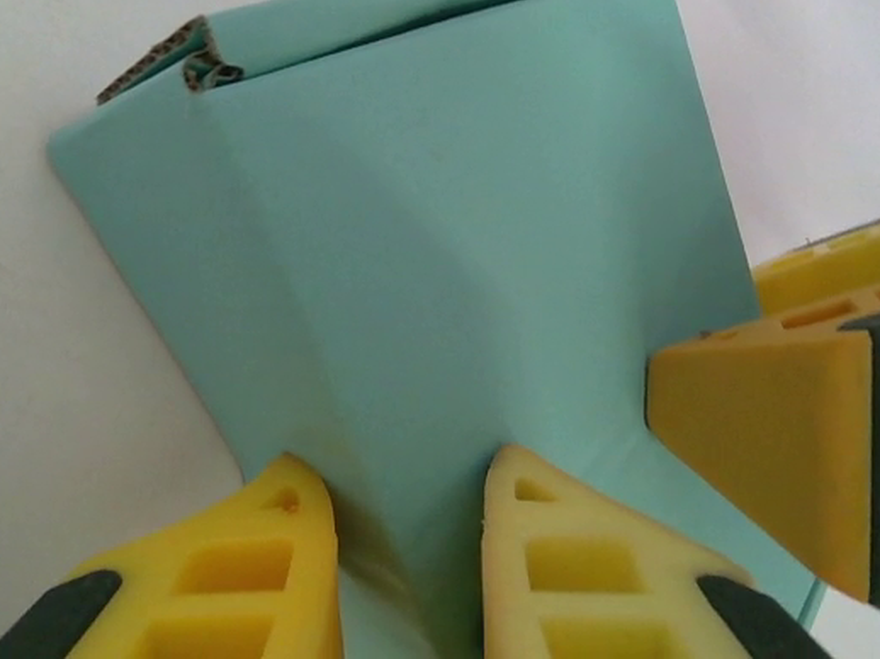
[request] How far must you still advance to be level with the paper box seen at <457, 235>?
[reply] around 0.012 meters
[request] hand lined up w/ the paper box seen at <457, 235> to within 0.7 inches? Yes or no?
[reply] no
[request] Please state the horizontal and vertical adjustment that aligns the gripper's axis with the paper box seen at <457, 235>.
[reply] right 0.006 meters / up 0.035 meters
